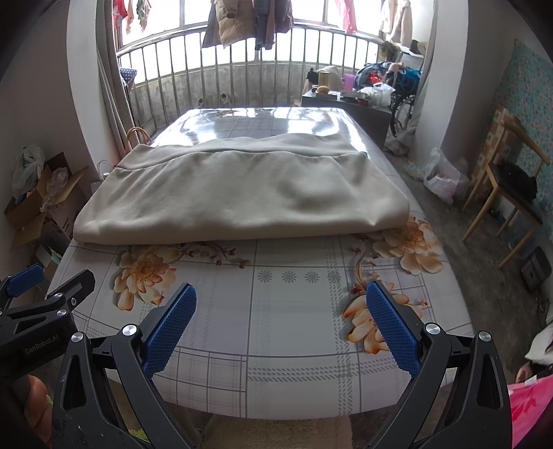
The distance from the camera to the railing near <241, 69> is 169.6 centimetres.
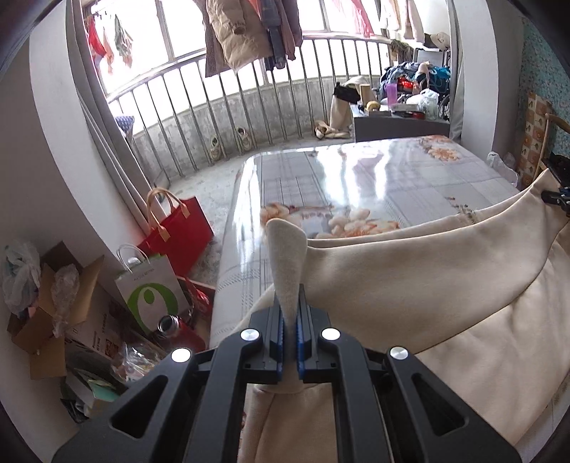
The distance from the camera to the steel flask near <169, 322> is 55.4 centimetres.
